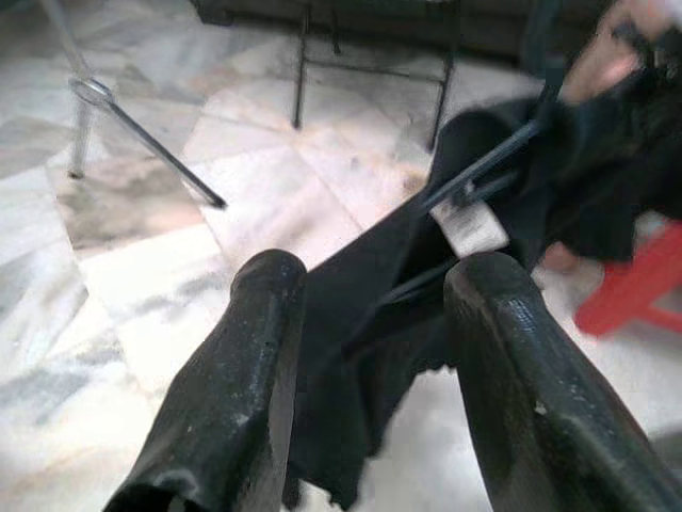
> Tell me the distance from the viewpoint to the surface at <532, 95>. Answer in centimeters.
19.6
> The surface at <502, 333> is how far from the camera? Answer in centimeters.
6.9
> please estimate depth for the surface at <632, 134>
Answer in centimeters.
21.3
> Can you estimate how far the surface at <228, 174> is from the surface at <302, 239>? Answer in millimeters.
282
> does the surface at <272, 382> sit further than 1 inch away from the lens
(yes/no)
Yes
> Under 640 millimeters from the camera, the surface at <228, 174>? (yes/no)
No
